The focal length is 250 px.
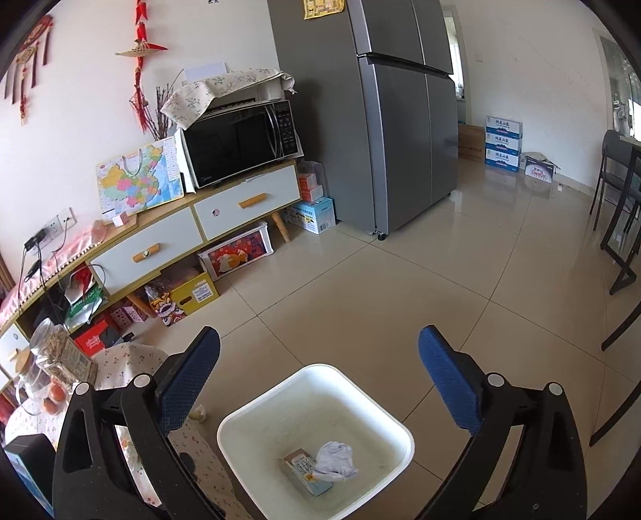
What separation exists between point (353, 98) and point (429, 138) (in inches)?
18.68

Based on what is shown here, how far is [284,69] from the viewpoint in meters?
0.978

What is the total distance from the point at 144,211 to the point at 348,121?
3.072 feet

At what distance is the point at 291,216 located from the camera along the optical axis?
135.7 centimetres

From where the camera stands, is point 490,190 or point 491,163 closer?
point 490,190

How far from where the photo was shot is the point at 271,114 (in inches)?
32.49

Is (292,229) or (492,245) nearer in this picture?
(492,245)

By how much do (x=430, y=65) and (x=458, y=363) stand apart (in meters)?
1.377

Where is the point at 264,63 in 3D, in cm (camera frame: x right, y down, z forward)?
(-29.8, -104.4, 96.4)

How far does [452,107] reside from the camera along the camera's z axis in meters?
1.117

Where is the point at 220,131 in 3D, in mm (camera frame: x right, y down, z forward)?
(-360, -465, 748)

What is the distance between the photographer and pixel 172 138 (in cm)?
82.2

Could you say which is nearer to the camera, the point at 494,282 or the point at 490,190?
the point at 494,282

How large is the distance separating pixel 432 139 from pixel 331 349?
109.2 centimetres

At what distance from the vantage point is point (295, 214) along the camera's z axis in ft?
4.309

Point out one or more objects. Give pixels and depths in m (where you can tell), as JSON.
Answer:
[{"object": "microwave", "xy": [240, 139], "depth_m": 0.811}, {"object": "small carton", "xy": [300, 469]}, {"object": "white bin", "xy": [248, 415], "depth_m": 0.314}, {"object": "grey fridge", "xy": [383, 119], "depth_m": 0.795}, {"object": "crumpled white paper", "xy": [333, 460]}]

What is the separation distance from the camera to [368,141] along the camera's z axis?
0.886 meters

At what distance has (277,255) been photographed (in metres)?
1.150
